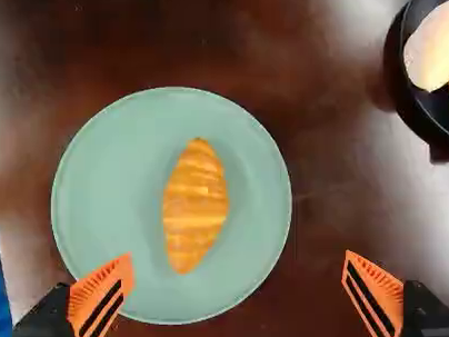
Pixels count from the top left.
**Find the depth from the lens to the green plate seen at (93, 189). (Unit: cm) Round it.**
Roughly 29 centimetres.

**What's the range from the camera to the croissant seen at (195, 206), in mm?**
Roughly 261 millimetres.

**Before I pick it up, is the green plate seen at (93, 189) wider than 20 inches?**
No.

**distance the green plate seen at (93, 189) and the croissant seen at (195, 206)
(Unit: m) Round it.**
Roughly 0.12 metres.

